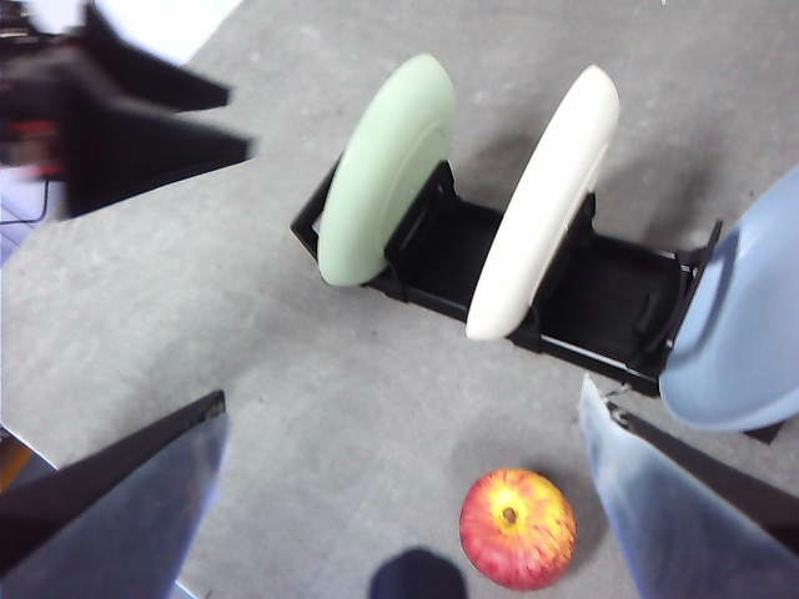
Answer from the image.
* **left or right from the fingertips to the rack at (611, 295):** right
* **the rack at (611, 295) axial distance ahead of gripper (centimetres):** 32
